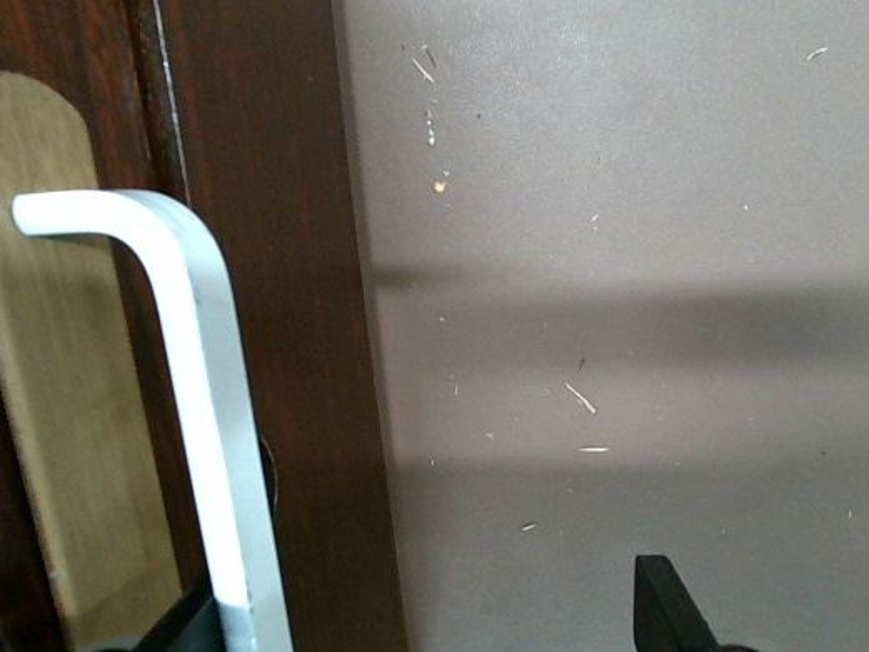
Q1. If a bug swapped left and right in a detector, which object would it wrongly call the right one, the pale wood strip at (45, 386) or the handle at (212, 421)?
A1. the pale wood strip

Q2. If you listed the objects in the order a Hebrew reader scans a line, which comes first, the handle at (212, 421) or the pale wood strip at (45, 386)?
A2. the handle

